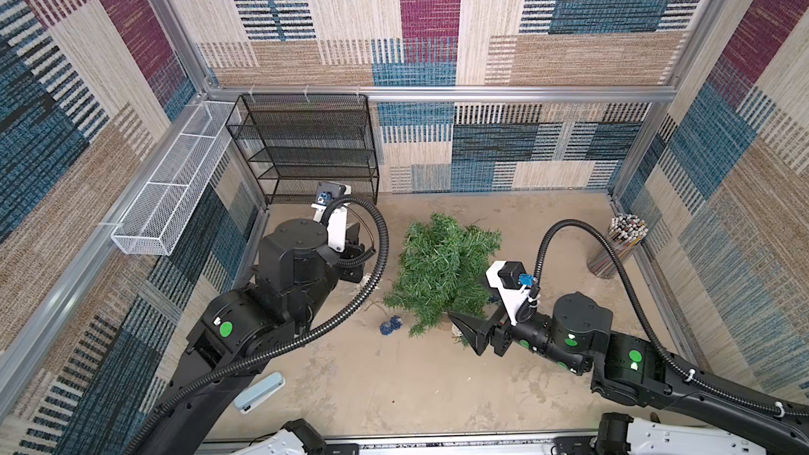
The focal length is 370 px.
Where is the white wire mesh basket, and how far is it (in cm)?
(152, 226), 70.9 cm
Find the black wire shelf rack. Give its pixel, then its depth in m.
(299, 148), 1.131 m
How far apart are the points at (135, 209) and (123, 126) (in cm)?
16.5
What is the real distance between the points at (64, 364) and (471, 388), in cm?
74.0
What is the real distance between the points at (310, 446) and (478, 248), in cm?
46.0
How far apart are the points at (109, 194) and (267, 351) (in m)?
0.536
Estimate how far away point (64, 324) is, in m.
0.546
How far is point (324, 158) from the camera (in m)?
1.153
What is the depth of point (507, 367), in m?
0.876
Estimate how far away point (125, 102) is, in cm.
70.8
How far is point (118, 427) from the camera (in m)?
0.682
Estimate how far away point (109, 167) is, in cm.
67.5
